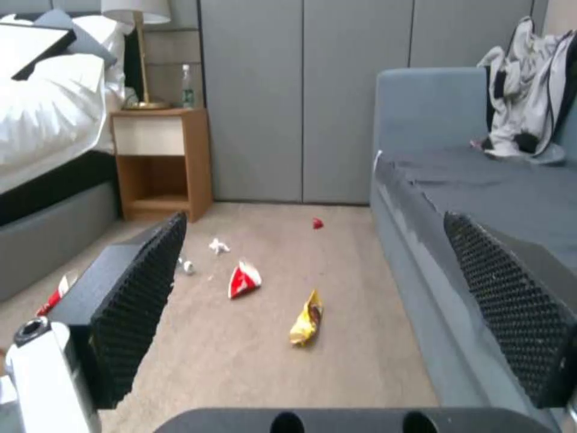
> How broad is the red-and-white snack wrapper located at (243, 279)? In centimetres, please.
About 10.5 centimetres
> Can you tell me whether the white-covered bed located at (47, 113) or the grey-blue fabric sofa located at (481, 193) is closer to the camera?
The grey-blue fabric sofa
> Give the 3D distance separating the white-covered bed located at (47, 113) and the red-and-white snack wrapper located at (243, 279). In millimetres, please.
About 850 millimetres
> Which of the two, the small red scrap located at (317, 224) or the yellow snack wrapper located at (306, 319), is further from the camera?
The small red scrap
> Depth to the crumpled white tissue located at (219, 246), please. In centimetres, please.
About 123.4 centimetres
